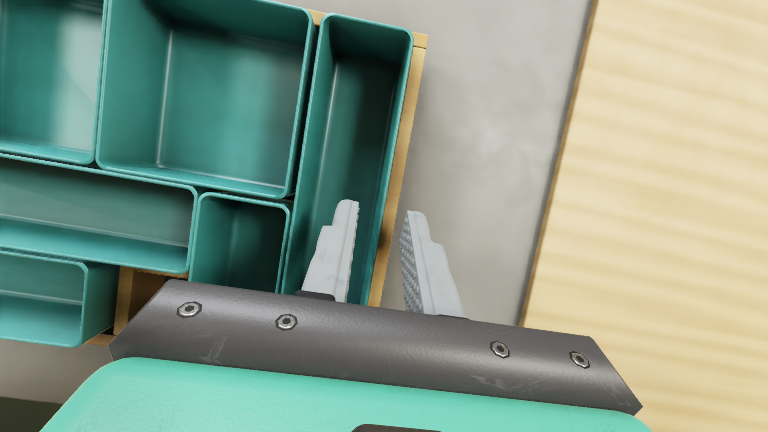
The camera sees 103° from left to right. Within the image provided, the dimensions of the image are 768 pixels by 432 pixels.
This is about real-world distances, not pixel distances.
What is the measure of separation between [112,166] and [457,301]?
0.188 metres

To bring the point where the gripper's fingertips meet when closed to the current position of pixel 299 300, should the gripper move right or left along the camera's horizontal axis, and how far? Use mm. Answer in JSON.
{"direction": "left", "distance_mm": 18}

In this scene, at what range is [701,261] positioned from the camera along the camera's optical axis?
9.07 inches

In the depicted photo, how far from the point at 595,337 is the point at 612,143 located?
144 mm

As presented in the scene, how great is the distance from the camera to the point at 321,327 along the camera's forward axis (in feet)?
0.226

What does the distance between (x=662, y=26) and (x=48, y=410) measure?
83.1 cm

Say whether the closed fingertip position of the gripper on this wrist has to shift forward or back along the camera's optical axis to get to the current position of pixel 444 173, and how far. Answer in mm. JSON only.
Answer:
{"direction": "forward", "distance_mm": 56}

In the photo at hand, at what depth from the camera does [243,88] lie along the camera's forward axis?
19.7cm

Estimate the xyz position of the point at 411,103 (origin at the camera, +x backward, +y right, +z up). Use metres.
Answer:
(-0.182, 0.016, 0.067)

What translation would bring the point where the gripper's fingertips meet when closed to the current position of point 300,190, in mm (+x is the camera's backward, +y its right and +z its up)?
(-3, -43, 17)

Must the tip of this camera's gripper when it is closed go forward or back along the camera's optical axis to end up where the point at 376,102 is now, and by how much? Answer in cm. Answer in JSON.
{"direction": "forward", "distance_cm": 3.8}

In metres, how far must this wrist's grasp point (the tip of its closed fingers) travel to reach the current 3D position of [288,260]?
0.055

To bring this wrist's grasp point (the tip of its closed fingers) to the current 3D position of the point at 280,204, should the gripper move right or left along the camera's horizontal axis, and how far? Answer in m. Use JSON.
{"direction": "left", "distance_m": 0.054}

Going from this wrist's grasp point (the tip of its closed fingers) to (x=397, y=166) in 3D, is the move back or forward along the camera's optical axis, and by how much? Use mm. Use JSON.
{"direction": "forward", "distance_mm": 20}

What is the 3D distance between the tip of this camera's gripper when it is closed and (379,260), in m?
0.036

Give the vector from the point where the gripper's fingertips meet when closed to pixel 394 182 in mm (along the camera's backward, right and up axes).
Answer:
(-21, 9, 23)

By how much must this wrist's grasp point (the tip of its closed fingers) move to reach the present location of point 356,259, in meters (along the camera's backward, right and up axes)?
(-0.048, -0.017, -0.027)

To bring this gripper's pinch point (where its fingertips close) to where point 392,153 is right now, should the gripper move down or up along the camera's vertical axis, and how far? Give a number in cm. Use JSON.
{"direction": "up", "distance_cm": 3.7}

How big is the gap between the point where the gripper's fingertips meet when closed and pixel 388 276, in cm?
7.5

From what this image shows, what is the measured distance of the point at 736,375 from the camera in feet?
0.794
